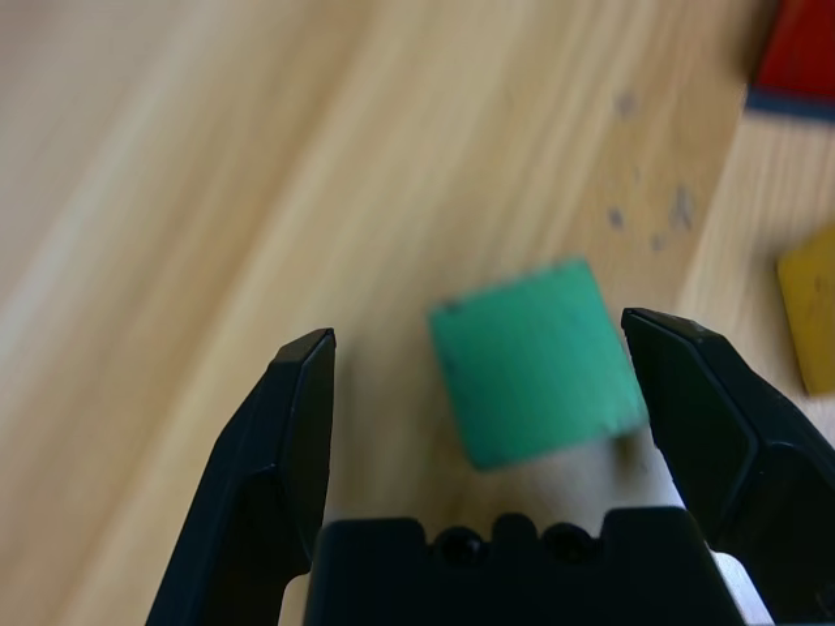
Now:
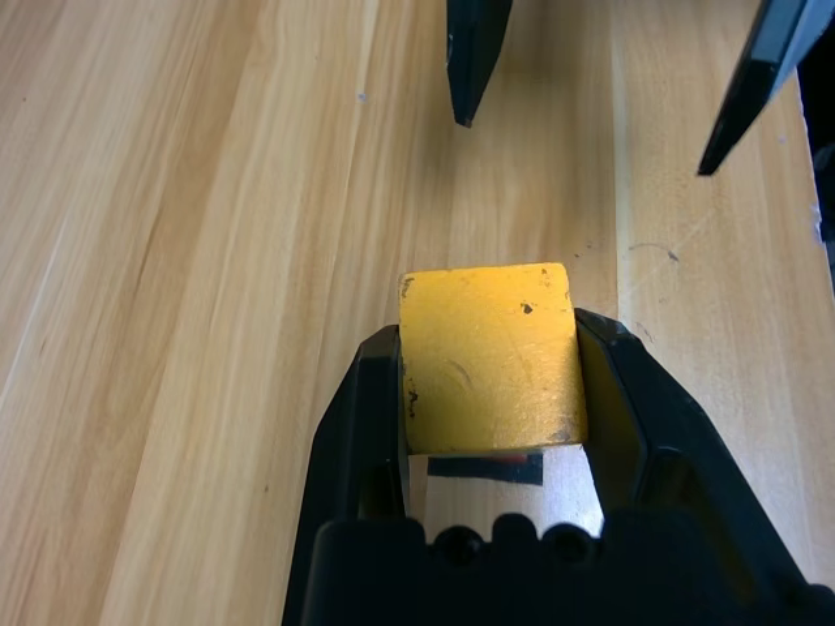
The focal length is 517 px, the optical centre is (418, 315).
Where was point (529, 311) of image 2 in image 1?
moved
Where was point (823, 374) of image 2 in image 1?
out of view
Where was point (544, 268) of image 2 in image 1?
moved
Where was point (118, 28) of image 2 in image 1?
out of view
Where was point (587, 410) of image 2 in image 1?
on the gripper
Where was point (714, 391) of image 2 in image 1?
out of view
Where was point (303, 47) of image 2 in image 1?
out of view
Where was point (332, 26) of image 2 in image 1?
out of view
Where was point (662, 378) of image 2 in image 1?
on the gripper
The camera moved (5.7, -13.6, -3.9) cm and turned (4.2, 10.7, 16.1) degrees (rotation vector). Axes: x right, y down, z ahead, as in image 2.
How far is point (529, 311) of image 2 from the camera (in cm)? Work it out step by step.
Same point in image 1: it moved, so can't triangulate
Estimated depth ≈ 11.7 cm
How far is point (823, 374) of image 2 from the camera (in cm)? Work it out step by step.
Same point in image 1: out of view, so can't triangulate
Estimated depth ≈ 22.2 cm
